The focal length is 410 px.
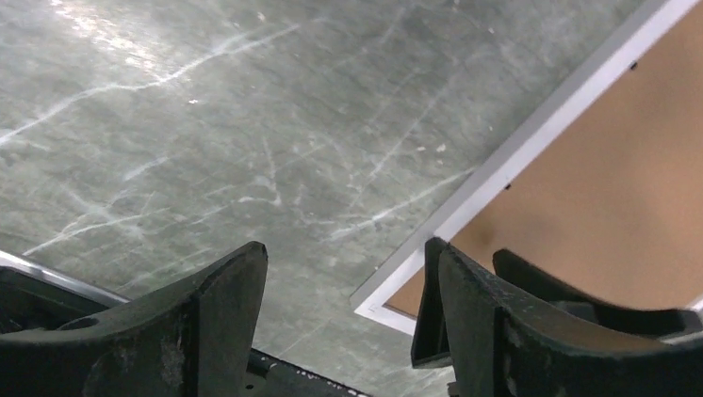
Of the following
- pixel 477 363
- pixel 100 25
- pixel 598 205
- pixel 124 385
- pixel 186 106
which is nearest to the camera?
pixel 124 385

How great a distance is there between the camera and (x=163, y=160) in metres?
0.222

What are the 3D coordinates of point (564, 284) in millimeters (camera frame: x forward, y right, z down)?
(239, 129, 52)

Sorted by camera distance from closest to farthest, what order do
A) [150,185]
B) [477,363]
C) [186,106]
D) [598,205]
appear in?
1. [477,363]
2. [186,106]
3. [150,185]
4. [598,205]

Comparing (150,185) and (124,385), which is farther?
(150,185)

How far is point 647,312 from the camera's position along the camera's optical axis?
0.640ft

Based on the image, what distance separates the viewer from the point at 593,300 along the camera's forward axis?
0.216 m

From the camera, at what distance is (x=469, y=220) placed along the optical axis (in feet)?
0.945

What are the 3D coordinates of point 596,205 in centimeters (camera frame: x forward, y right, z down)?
(30.6, 19.0, 0.5)

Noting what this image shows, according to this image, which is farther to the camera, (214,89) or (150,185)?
(150,185)

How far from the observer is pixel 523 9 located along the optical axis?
21.2cm

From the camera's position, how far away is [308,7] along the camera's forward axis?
0.633 feet

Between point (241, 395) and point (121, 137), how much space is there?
23.7cm

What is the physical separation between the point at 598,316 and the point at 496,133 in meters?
0.120

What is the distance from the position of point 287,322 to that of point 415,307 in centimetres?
9.9

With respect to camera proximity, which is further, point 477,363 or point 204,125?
point 204,125

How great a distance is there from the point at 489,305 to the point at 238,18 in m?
0.170

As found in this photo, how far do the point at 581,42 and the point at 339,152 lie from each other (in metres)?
0.154

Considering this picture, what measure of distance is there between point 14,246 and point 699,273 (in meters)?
0.562

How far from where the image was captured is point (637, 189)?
30.5 centimetres

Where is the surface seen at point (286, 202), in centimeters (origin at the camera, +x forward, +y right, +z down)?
(25.2, -3.9, 0.3)

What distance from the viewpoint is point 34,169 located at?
0.212 meters

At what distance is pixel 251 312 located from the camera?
0.129 metres
